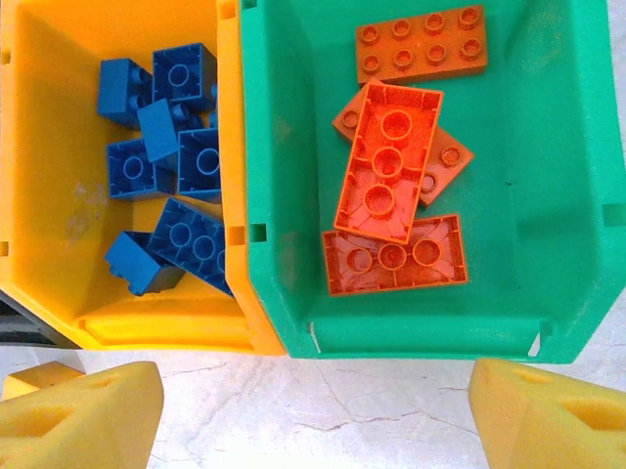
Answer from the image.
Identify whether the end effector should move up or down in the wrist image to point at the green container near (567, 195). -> up
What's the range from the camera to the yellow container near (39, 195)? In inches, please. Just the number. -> 7.1
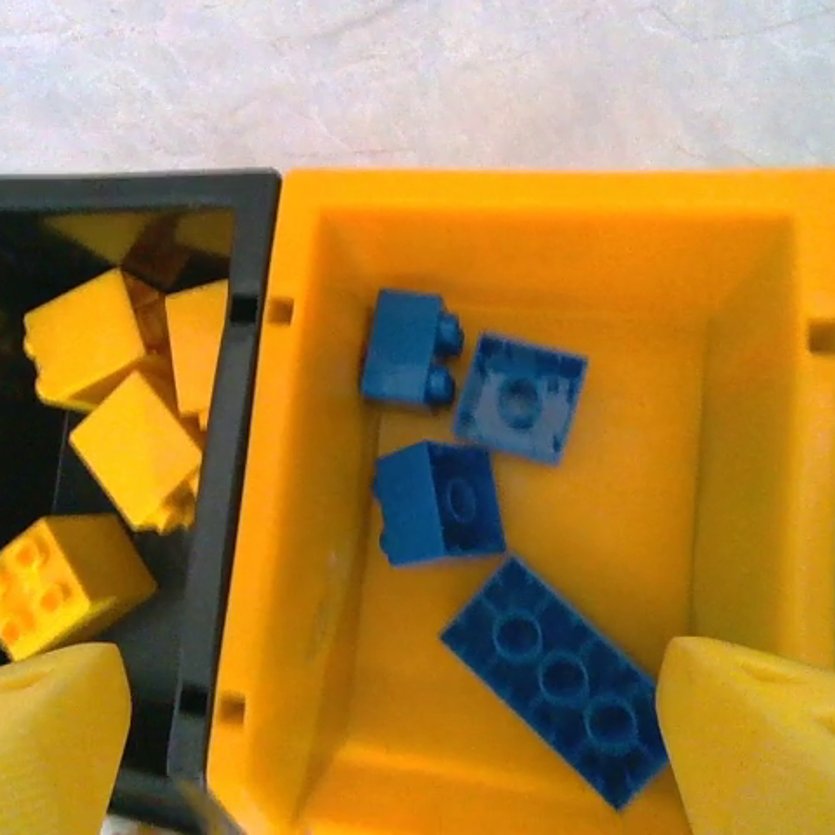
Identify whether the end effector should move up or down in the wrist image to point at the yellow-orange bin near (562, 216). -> up
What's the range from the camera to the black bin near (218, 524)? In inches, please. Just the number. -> 6.1
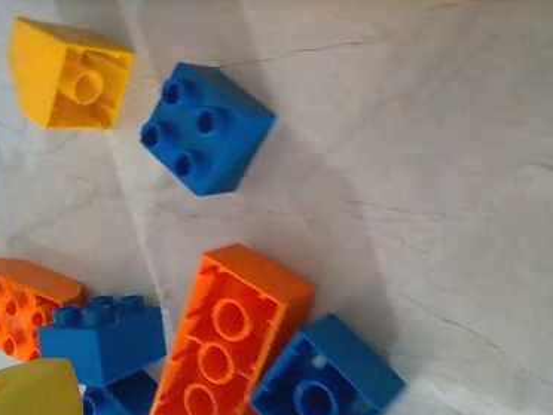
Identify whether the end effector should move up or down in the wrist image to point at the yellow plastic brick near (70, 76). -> up
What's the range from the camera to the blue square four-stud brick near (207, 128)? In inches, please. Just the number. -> 7.1
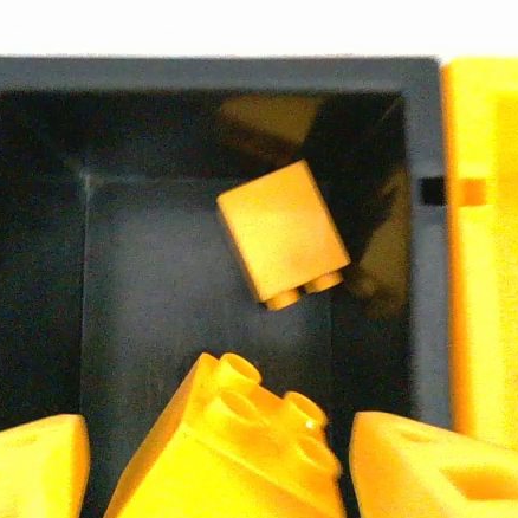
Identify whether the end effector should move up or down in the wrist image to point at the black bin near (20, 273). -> up
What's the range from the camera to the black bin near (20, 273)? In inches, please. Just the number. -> 5.1
